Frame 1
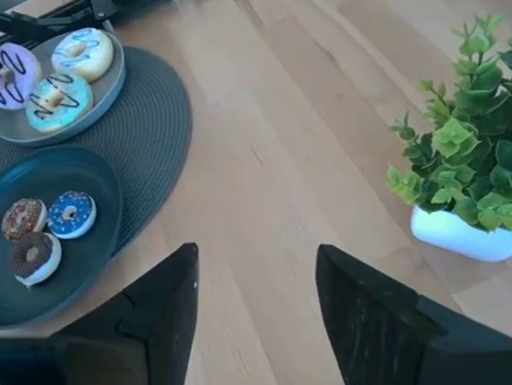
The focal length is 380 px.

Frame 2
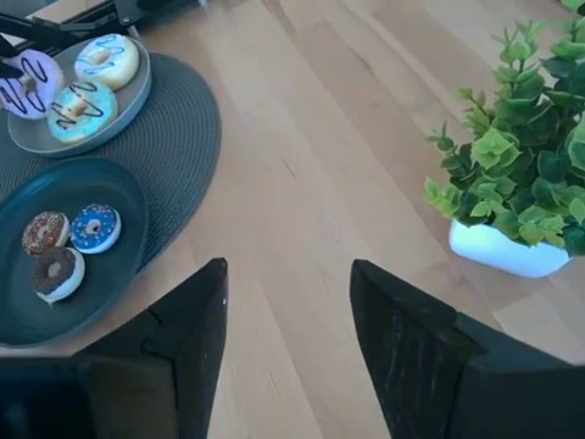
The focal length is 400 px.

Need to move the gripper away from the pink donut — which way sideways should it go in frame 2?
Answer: Right.
